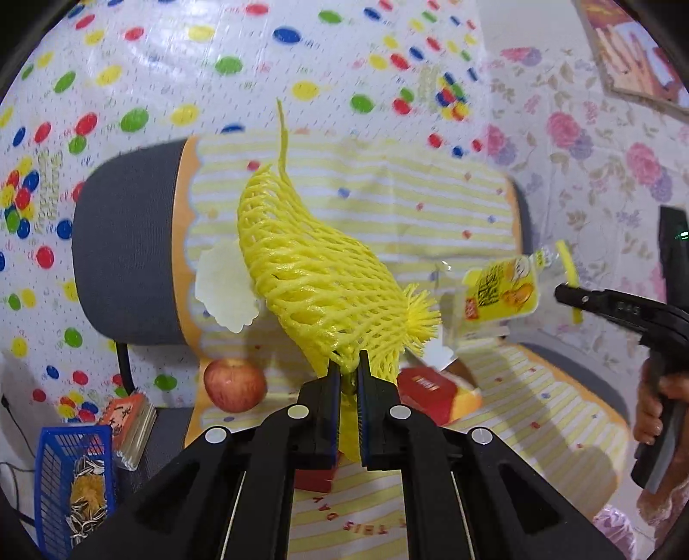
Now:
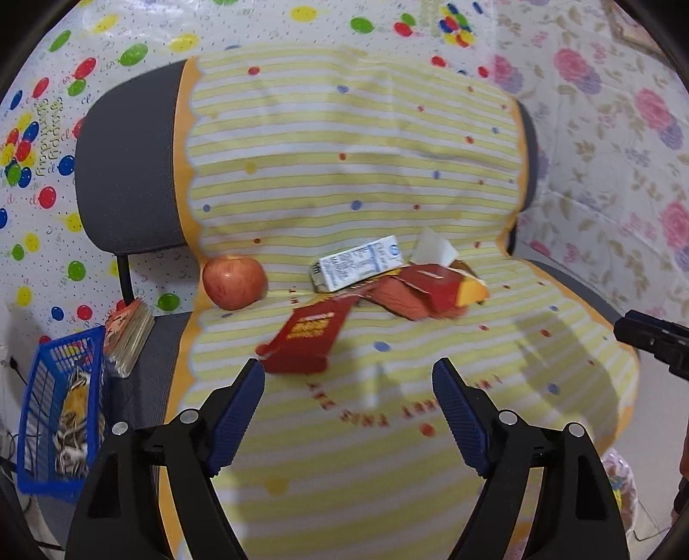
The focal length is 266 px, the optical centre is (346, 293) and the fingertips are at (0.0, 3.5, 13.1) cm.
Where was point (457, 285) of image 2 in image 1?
[451, 399]
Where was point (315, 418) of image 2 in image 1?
[321, 528]
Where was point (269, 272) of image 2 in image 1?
[269, 376]
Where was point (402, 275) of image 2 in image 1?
[400, 386]
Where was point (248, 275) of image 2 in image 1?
[250, 384]
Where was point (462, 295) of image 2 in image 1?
[456, 410]
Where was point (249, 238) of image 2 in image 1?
[248, 344]
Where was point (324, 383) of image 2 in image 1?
[327, 496]
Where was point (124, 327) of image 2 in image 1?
[129, 423]
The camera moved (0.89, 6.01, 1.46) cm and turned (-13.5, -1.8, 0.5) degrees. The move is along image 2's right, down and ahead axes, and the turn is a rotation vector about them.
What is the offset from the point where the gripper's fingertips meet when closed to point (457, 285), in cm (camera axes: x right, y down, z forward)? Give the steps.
Same point in image 1: (451, 399)
Lens distortion: too large to triangulate
Depth ≈ 26.3 cm
Right of the camera ≈ 11.7 cm
Down from the camera ≈ -0.8 cm
From the fingertips = (right, down, depth) - fingertips = (11.7, -0.8, 26.3) - (0.0, 3.5, 13.1) = (11.7, -4.3, 13.2) cm
Between the fingers? no
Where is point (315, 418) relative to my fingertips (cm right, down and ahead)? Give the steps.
Same point in image 1: (321, 528)
Lens distortion: too large to triangulate
Depth ≈ 18.4 cm
Right of the camera ≈ -2.3 cm
Down from the camera ≈ 9.4 cm
From the fingertips = (right, down, depth) - fingertips = (-2.3, 9.4, 18.4) - (0.0, 3.5, 13.1) = (-2.3, 5.9, 5.3) cm
Between the fingers? no
